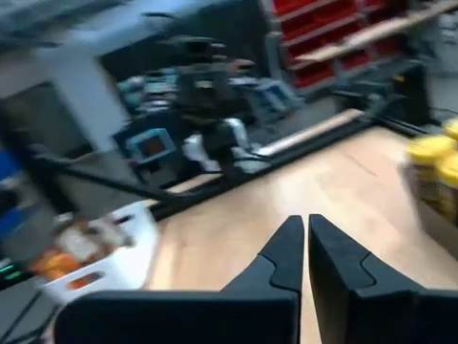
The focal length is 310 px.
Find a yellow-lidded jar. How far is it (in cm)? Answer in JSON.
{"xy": [430, 147], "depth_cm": 33.5}
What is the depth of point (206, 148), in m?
0.670
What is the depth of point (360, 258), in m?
0.072
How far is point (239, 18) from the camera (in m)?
3.747
